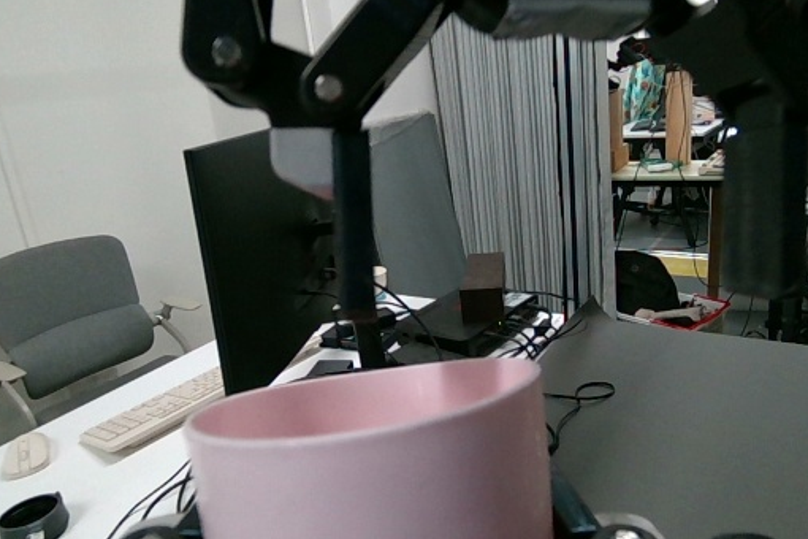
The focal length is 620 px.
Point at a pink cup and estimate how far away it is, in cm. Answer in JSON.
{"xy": [374, 504], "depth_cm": 9.4}
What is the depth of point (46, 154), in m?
2.03
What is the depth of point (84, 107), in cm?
212.2
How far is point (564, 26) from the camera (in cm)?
14.7
